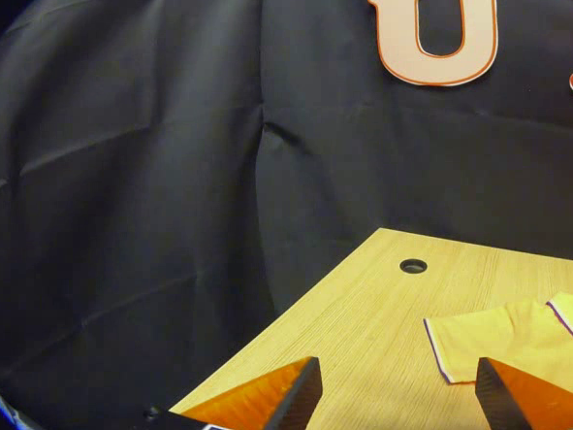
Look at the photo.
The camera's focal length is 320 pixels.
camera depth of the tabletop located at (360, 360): 39.7 centimetres
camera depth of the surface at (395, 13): 53.1 centimetres
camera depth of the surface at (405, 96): 60.4 centimetres
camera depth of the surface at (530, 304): 38.9 centimetres
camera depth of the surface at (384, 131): 67.0 centimetres
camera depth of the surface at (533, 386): 7.8 centimetres
